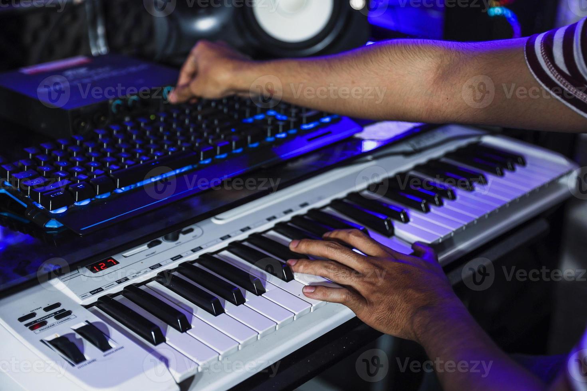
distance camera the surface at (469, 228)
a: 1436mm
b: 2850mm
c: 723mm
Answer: c: 723mm
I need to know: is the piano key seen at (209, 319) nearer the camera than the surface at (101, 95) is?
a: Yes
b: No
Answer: a: Yes
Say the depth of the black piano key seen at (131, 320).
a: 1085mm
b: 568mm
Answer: b: 568mm
